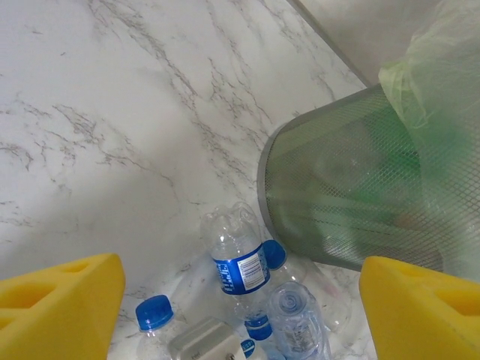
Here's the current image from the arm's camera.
Which of the two, the blue-capped bottle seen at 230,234 or the blue cap seen at 154,313, is longer in real life?
Options: the blue cap | the blue-capped bottle
Answer: the blue-capped bottle
which way does the blue-capped bottle need to move to get to the blue cap seen at 154,313? left or right?
Options: left | right
Answer: left
As the frame is displayed, does the blue-capped bottle sit down or up from the blue cap seen at 154,313?
Options: down | up
Answer: up
